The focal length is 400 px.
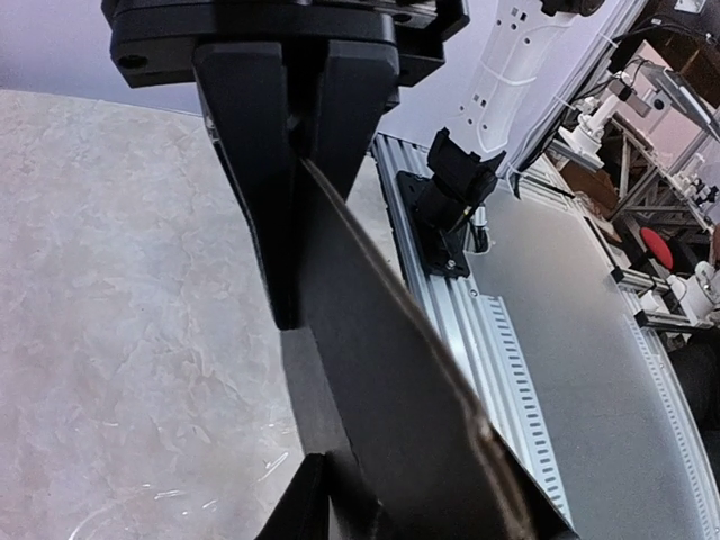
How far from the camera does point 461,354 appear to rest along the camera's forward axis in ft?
1.386

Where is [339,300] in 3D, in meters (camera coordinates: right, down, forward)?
(-0.004, 0.006, 0.077)

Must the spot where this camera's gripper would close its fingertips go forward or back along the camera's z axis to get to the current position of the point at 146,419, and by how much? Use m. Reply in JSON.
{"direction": "forward", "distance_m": 0.161}

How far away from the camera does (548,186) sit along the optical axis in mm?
880

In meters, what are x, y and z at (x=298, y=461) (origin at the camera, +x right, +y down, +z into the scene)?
(-0.049, 0.149, 0.284)

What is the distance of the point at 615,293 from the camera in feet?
2.242

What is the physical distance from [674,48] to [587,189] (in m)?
2.063

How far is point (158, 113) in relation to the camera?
48.2 centimetres

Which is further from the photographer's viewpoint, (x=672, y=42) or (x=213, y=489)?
(x=672, y=42)

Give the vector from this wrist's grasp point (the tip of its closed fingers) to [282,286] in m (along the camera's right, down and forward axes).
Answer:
(-0.022, -0.047, 0.009)

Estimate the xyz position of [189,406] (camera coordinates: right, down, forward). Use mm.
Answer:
(-133, 105, 276)

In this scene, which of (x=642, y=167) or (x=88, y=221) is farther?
(x=642, y=167)

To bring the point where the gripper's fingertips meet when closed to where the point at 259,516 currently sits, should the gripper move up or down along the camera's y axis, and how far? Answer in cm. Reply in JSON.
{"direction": "down", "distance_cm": 12.7}

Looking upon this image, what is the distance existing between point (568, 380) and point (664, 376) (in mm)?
324

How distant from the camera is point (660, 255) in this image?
221.0 centimetres

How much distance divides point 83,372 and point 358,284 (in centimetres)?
29.4

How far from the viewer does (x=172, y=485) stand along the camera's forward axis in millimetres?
233

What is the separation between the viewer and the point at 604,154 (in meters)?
3.423

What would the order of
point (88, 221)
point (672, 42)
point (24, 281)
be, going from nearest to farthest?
1. point (24, 281)
2. point (88, 221)
3. point (672, 42)

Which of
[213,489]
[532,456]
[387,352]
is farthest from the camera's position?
[532,456]

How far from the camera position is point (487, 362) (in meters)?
0.427

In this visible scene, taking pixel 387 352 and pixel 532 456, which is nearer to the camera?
pixel 387 352

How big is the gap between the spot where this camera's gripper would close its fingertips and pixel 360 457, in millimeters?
28

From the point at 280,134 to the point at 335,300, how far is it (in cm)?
4.0

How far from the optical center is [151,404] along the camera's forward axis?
0.264 m

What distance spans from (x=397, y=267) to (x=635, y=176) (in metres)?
3.946

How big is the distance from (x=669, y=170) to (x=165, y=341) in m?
3.797
